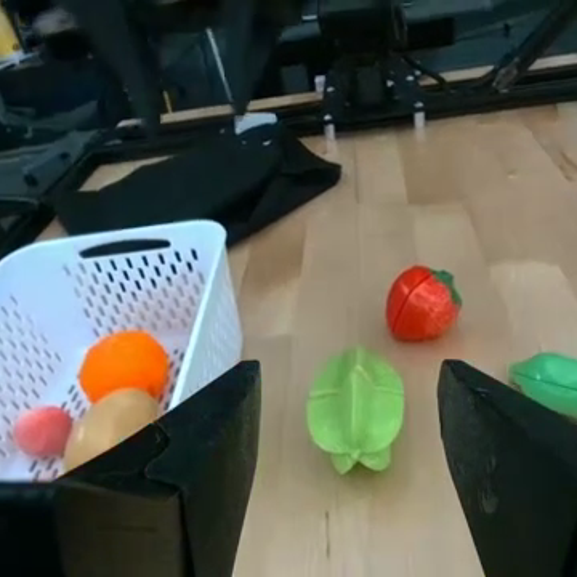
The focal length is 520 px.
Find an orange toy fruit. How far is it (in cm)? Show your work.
Pixel: (125, 359)
Edge pixels: (81, 368), (166, 363)
Size in pixels = √((166 − 81)² + (368 − 363)²) = 85 px
Real size ≈ 4.9 cm
Distance from the camera = focal length × real size ÷ size in pixels = 520 × 4.9 ÷ 85 = 30.0 cm
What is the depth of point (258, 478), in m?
0.27
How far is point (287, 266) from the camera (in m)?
0.42
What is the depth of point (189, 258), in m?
0.34
